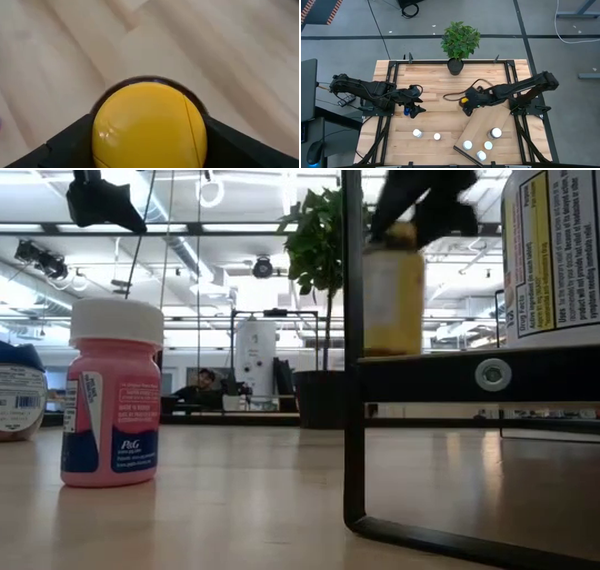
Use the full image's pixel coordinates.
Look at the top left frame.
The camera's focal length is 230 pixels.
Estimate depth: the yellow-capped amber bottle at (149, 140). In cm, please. That's 8.8 cm.
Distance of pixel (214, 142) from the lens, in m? Somewhere near 0.089 m.
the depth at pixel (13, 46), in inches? 13.8 in from the camera.
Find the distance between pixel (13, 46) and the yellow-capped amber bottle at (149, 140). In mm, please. Best guess: 350 mm.
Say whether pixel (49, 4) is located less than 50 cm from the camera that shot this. Yes
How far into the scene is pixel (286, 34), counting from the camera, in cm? Its depth is about 32.6 cm.
